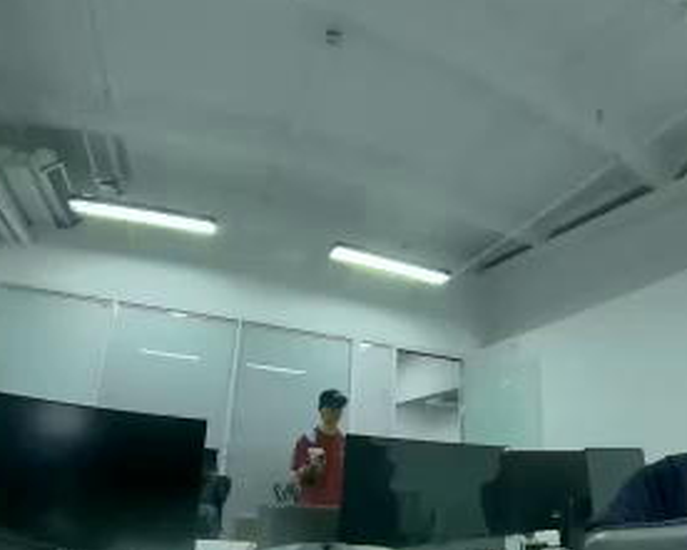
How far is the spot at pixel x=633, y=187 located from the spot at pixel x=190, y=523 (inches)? 186.8 in.
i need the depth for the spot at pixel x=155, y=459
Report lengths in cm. 78.2 cm.
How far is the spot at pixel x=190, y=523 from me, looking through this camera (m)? 0.740 m.
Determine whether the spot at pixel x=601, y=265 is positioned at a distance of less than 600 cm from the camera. Yes.
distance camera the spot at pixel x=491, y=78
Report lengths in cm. 269.2 cm.
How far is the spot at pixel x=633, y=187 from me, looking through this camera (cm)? 357.6 cm.
